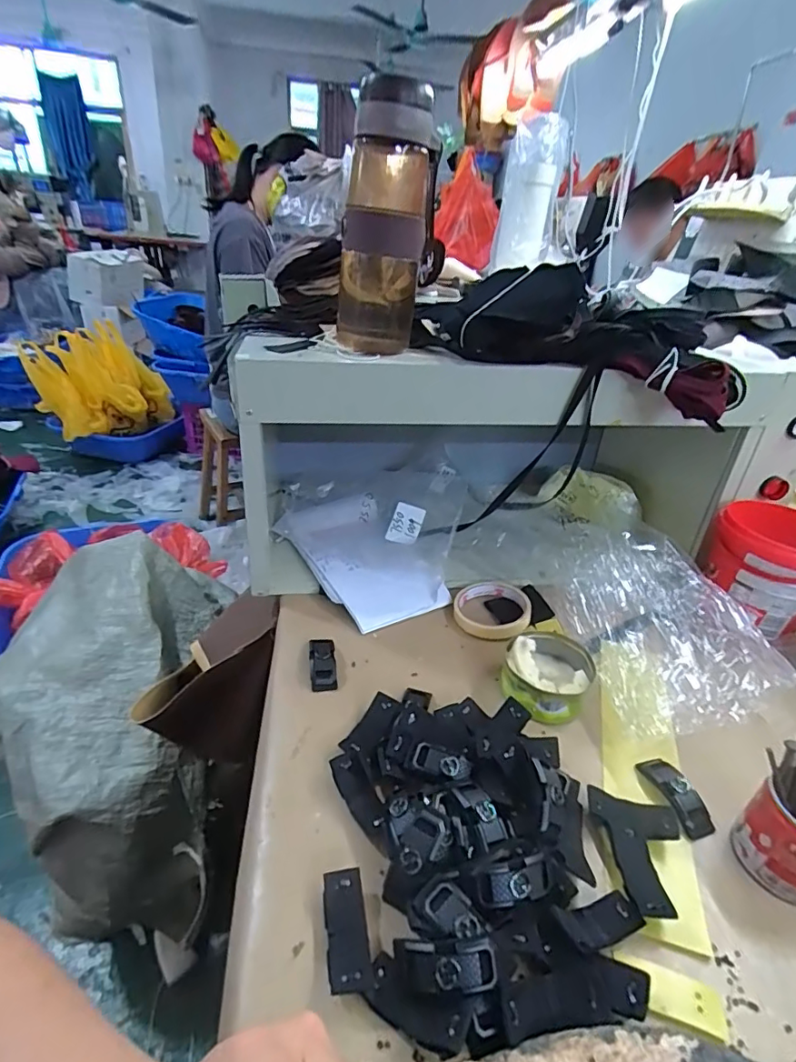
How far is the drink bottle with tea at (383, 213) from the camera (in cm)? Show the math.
Opposite edges: (407, 76), (370, 356)
Actual size ≈ 28.0 cm
Apparent size = √((407 - 370)² + (356 - 76)²) = 282 px
Focal length ≈ 520 px
Depth = focal length × actual size / apparent size = 520 × 28.0 / 282 = 51.6 cm
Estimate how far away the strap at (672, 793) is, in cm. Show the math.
Opposite edges: (649, 760), (707, 837)
Actual size ≈ 7.7 cm
Apparent size = √((707 - 649)² + (837 - 760)²) = 96 px
Depth = focal length × actual size / apparent size = 520 × 7.7 / 96 = 41.7 cm
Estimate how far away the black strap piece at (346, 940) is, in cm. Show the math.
Opposite edges: (338, 870), (353, 994)
Actual size ≈ 7.7 cm
Apparent size = √((353 - 338)² + (994 - 870)²) = 125 px
Depth = focal length × actual size / apparent size = 520 × 7.7 / 125 = 32.0 cm
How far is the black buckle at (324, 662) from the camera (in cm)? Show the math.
Opposite edges: (321, 639), (324, 692)
Actual size ≈ 5.2 cm
Apparent size = √((324 - 321)² + (692 - 639)²) = 53 px
Depth = focal length × actual size / apparent size = 520 × 5.2 / 53 = 51.0 cm
